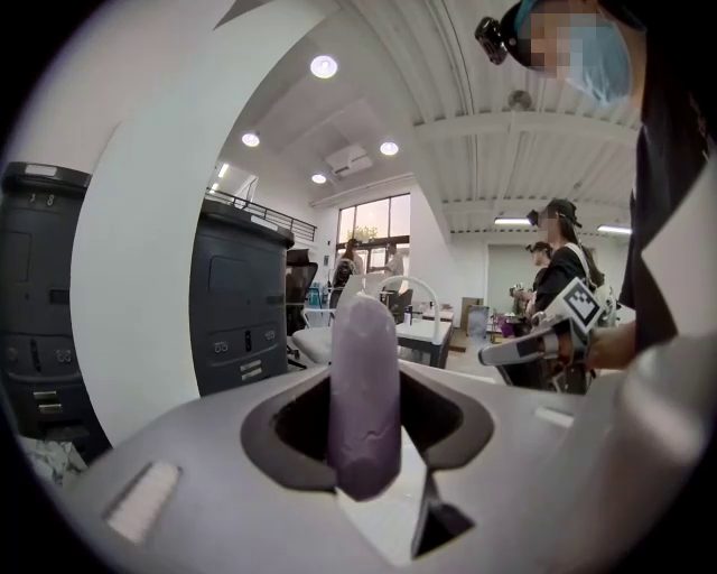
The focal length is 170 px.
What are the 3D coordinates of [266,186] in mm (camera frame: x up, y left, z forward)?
(3393, 3220, 4875)

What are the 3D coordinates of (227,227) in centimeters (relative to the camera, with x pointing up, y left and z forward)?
(20.3, 46.0, 48.3)

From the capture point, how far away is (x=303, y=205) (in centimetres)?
627.1

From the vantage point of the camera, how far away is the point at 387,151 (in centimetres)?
387.8

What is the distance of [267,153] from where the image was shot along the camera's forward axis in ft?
14.282

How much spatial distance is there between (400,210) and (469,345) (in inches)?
175.84

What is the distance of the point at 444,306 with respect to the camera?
4.332m

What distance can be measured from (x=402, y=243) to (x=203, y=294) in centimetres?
529.3

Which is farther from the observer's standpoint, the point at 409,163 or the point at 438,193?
the point at 438,193

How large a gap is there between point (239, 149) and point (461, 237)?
23.309 feet

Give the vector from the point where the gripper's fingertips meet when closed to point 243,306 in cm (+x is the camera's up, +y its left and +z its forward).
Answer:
(-2.8, 44.7, 45.2)

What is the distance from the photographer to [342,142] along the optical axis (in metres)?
4.249

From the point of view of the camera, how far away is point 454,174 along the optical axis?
206.2cm

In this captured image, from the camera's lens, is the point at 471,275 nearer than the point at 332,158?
Yes

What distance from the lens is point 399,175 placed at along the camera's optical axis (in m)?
4.510

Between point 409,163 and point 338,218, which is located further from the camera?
point 338,218

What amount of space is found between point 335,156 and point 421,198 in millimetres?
3009

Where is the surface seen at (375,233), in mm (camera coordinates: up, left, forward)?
(1809, -565, 5751)

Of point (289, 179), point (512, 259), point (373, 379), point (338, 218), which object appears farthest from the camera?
point (338, 218)

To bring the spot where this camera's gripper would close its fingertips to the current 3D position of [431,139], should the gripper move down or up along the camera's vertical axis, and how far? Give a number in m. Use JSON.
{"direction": "up", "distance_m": 1.606}

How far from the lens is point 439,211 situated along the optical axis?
114.06 inches

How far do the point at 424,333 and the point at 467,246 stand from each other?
4.043 m

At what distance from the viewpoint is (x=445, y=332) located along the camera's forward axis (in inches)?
48.40

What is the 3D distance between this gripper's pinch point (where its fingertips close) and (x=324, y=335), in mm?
1042

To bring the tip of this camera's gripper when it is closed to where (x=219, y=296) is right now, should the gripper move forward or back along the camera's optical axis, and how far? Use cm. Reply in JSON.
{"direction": "forward", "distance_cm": 36.0}

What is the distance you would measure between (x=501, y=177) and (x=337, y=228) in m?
5.756

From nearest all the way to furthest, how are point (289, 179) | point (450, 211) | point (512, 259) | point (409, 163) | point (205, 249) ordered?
point (205, 249) < point (409, 163) < point (450, 211) < point (512, 259) < point (289, 179)
